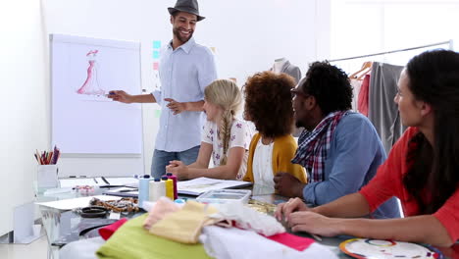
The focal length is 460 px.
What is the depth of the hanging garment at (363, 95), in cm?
347.5
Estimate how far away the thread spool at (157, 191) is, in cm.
138.0
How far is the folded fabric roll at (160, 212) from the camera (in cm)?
89.1
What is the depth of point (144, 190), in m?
1.400
